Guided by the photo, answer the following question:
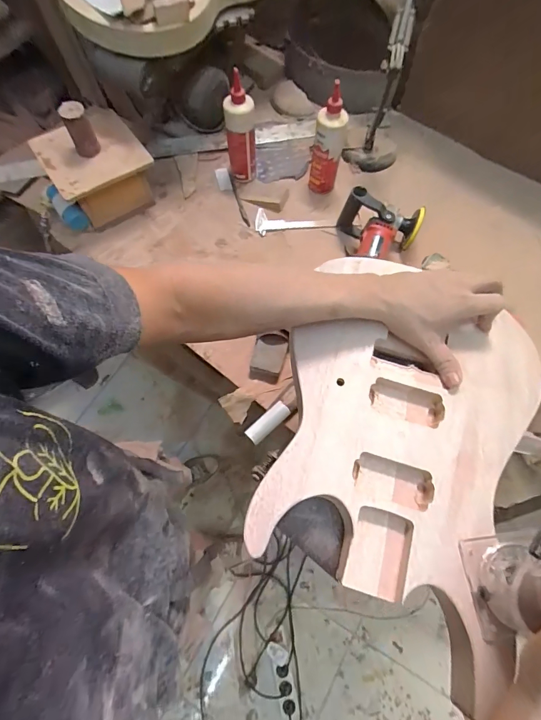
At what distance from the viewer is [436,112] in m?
1.041

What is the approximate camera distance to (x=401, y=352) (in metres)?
0.461

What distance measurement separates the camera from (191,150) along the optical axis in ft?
3.205

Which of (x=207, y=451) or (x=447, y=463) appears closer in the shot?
(x=447, y=463)

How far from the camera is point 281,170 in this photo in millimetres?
967

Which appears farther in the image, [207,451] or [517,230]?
[207,451]

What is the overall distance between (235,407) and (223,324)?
413mm

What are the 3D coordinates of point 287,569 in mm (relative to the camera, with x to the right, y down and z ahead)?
(57, 693, 1259)

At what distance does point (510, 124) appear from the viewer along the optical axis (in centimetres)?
98.5

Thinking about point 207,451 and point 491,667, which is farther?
point 207,451

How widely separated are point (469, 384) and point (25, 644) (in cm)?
44.3

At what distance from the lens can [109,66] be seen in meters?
0.743

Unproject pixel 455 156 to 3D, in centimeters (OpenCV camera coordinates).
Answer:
(50.7, -55.7, 103.4)

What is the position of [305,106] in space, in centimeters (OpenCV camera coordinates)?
(9.7, -70.2, 104.4)

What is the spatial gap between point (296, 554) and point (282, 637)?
23.2 centimetres

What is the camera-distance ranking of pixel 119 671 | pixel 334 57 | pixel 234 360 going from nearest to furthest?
pixel 119 671 → pixel 234 360 → pixel 334 57

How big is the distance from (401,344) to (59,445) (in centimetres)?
36.9

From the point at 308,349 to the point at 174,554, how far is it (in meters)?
0.312

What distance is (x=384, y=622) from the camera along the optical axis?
1.184m

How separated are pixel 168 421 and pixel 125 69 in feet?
3.444

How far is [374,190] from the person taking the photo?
971mm

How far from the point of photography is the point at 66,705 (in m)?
0.199

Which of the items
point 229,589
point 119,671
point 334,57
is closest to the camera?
point 119,671
